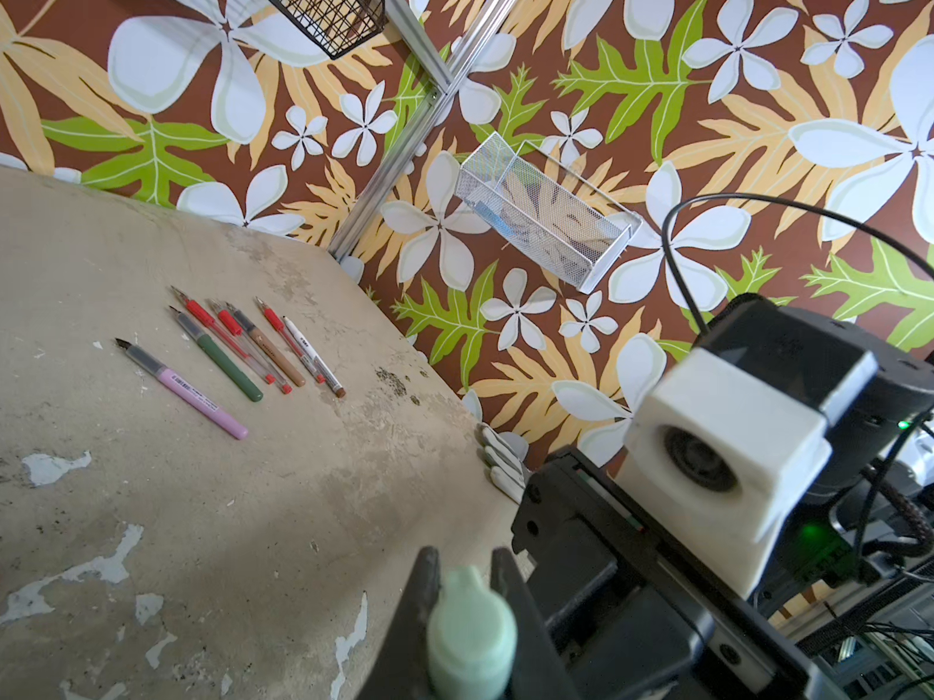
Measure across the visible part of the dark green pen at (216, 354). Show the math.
Real size ≈ 12.8 cm
Opposite edges: (171, 307), (260, 399)
Size in pixels = √((260 − 171)² + (399 − 307)²) = 128 px
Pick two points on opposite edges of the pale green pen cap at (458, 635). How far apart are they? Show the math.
Real size ≈ 1.4 cm
Opposite edges: (427, 635), (516, 635)
Size in pixels = 516 − 427 = 89 px
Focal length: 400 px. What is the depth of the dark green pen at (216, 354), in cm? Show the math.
Depth = focal length × real size ÷ size in pixels = 400 × 12.8 ÷ 128 = 40.0 cm
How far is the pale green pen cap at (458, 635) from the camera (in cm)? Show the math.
Depth = focal length × real size ÷ size in pixels = 400 × 1.4 ÷ 89 = 6.3 cm
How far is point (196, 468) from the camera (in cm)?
29.3
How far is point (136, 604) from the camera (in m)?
0.215
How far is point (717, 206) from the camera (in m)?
0.619
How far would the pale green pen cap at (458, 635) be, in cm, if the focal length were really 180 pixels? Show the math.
Depth = focal length × real size ÷ size in pixels = 180 × 1.4 ÷ 89 = 2.8 cm
